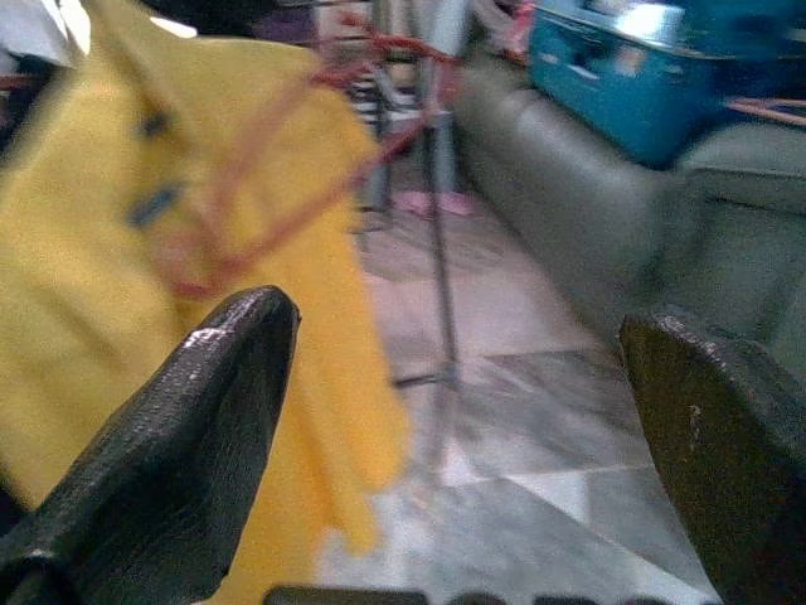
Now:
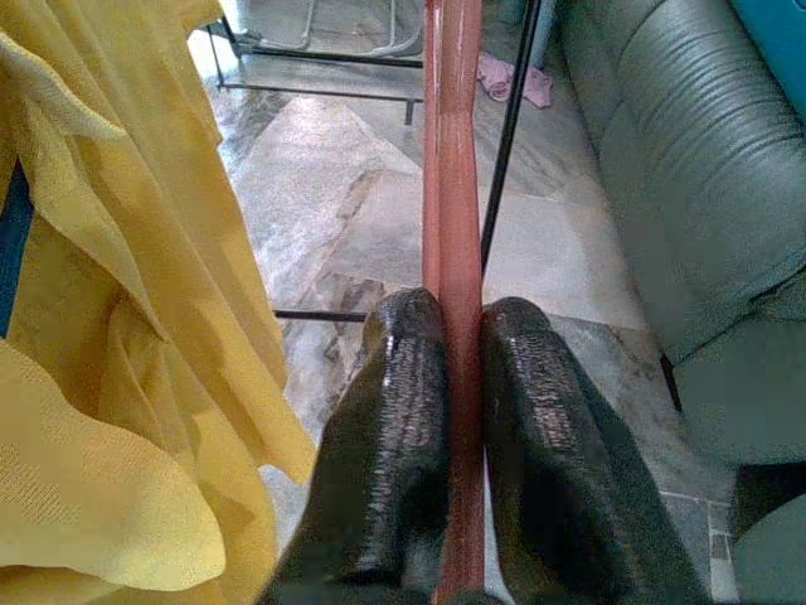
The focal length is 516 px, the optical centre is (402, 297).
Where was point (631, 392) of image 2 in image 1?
[609, 394]
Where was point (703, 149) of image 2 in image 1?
[574, 184]
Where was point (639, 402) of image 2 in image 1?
[616, 399]
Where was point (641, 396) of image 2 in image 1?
[616, 394]
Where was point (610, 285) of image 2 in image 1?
[562, 321]
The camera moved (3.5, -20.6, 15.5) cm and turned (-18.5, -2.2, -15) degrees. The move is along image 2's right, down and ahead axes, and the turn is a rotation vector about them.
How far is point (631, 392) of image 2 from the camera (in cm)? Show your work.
In image 1: (609, 394)
Lens distortion: small
Corrected for the turn = (609, 394) rotated by (18.5, 2.2, 15) degrees = (616, 281)
Parallax in y = 281 - 392 = -111 px
Pixels from centre = 281 - 297 = -16 px
Depth = (focal length · move down - pixels from centre · move ahead) / parallax = (516 · (-20.6) - (-16) · 15.5) / (-111) = (-10629.6 - (-248)) / (-111) = -10381.6 / (-111) = 93.5 cm
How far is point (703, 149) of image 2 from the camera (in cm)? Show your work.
In image 1: (574, 184)
Lens distortion: small
Corrected for the turn = (574, 184) rotated by (18.5, 2.2, 15) degrees = (669, 49)
Parallax in y = 49 - 149 = -100 px
Pixels from centre = 49 - 297 = -248 px
Depth = (focal length · move down - pixels from centre · move ahead) / parallax = (516 · (-20.6) - (-248) · 15.5) / (-100) = (-10629.6 - (-3844)) / (-100) = -6785.6 / (-100) = 67.9 cm
